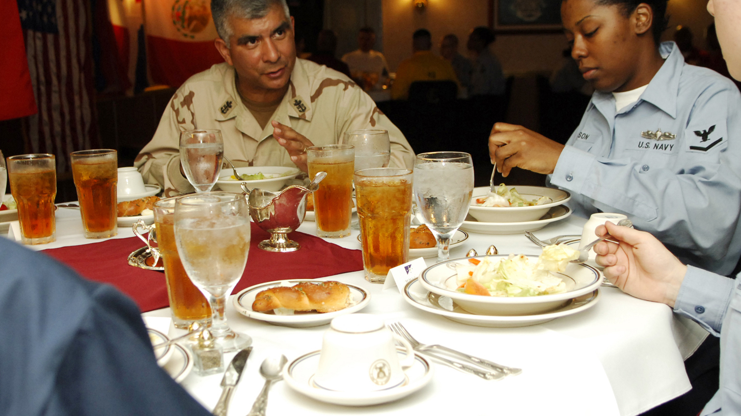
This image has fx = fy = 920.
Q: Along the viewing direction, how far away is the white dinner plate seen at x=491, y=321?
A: about 1.065 m
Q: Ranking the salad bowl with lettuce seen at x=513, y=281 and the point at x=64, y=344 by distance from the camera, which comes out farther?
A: the salad bowl with lettuce seen at x=513, y=281
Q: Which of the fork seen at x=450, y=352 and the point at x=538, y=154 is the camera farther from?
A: the point at x=538, y=154
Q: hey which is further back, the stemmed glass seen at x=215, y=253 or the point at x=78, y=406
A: the stemmed glass seen at x=215, y=253
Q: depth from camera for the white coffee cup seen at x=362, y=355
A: about 0.899 m
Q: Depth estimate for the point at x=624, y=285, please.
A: about 1.204 m
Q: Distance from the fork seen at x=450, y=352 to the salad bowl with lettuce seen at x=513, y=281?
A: about 0.174 m
